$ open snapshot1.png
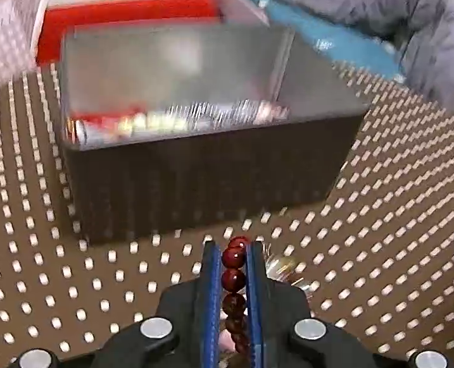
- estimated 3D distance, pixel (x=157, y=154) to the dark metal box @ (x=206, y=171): 3cm
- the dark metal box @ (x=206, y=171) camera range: 17cm
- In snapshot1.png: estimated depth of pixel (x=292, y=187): 20cm
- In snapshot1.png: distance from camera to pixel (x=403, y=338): 17cm
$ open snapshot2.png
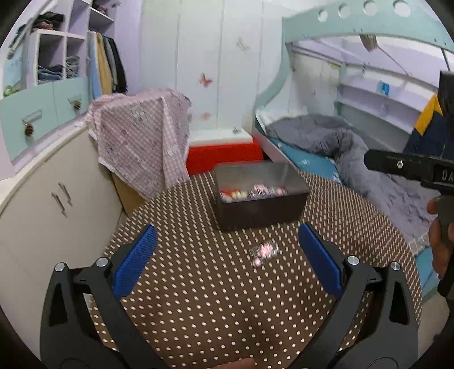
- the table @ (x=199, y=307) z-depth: 16cm
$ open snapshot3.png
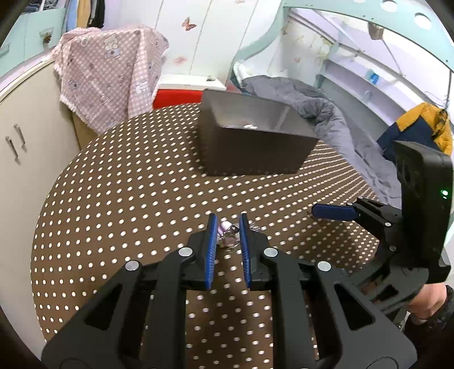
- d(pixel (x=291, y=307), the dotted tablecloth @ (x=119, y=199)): 16cm
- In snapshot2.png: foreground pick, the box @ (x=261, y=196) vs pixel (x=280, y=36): The box @ (x=261, y=196)
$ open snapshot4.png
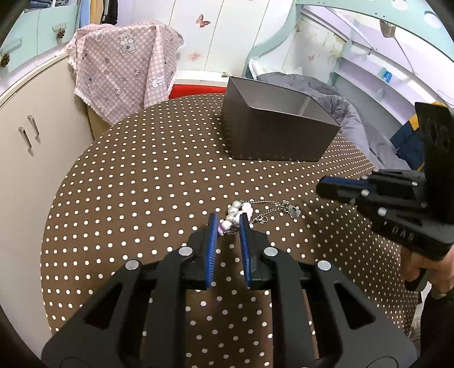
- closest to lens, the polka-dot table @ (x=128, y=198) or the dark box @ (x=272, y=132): The polka-dot table
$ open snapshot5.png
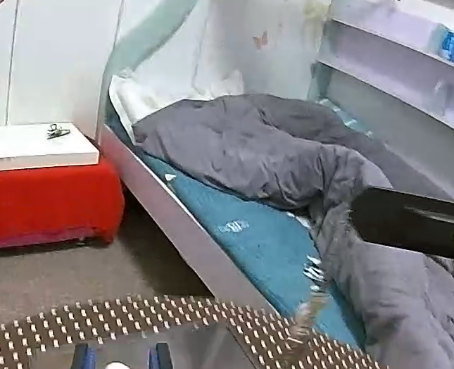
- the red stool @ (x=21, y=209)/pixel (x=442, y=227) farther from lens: The red stool @ (x=21, y=209)
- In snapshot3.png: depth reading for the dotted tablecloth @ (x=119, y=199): 15cm
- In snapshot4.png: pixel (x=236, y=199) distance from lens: 16cm
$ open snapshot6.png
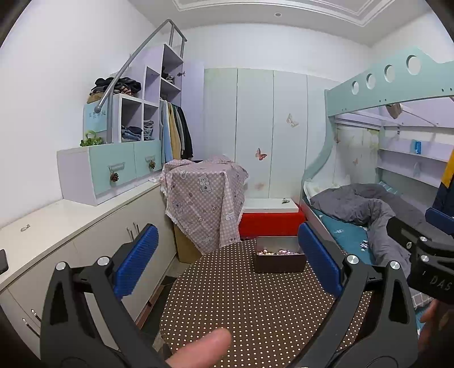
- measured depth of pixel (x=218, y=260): 48cm
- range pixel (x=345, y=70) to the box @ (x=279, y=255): 231cm
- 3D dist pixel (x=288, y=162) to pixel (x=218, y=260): 157cm
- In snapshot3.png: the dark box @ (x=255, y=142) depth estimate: 18cm
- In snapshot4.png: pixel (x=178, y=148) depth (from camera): 19cm
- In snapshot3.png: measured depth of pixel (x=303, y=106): 109cm
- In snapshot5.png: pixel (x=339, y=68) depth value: 208cm
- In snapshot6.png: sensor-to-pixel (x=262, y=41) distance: 158cm
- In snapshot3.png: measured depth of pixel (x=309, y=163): 28cm
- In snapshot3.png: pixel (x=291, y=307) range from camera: 4cm
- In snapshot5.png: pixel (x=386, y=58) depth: 190cm
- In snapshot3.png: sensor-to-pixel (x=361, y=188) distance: 29cm
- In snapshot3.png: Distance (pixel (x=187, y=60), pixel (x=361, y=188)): 159cm
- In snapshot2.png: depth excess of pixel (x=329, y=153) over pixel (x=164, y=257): 91cm
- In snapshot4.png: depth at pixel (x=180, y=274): 6cm
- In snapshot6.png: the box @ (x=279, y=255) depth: 40cm
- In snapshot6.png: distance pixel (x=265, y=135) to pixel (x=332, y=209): 101cm
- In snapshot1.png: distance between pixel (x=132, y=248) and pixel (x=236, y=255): 9cm
